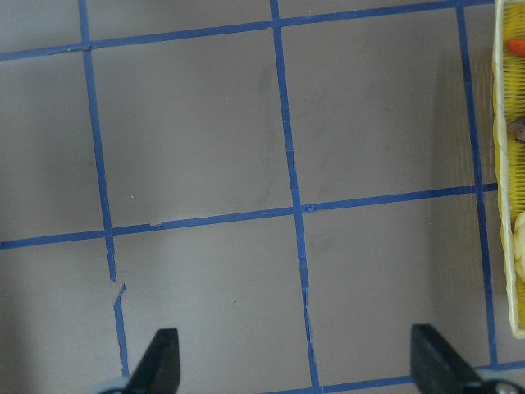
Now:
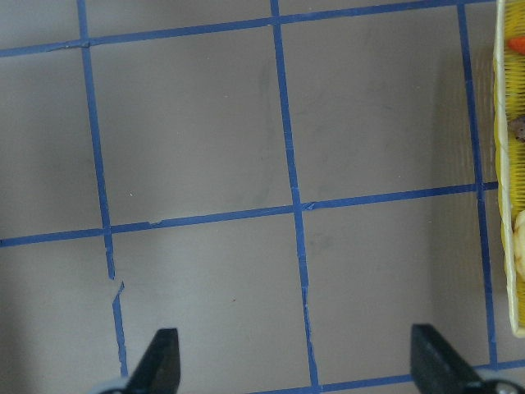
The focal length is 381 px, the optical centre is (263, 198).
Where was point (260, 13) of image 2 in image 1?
[260, 16]
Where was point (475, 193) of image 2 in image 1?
[474, 194]
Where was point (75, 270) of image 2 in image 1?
[77, 272]
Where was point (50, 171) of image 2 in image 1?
[52, 174]
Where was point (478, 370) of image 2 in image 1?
[479, 371]
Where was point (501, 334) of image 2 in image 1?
[501, 335]
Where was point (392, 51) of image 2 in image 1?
[392, 53]
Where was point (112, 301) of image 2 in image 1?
[114, 303]
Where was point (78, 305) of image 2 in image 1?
[79, 307]
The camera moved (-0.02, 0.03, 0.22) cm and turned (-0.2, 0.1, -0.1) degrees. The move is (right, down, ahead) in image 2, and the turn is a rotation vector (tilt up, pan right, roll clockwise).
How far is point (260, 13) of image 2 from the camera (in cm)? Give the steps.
Same point in image 1: (260, 16)
Lens distortion: small
With the camera's turn undone = (260, 16) rotated by (0.2, -0.1, 0.1) degrees = (260, 14)
Parallax in y = 14 − 13 = 1 px, too small to triangulate
Depth ≈ 47.3 cm
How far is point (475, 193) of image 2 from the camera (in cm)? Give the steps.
Same point in image 1: (474, 194)
Lens distortion: small
With the camera's turn undone = (474, 194) rotated by (0.2, -0.1, 0.1) degrees = (473, 193)
Parallax in x = 473 − 475 = -2 px, too small to triangulate
Depth ≈ 48.6 cm
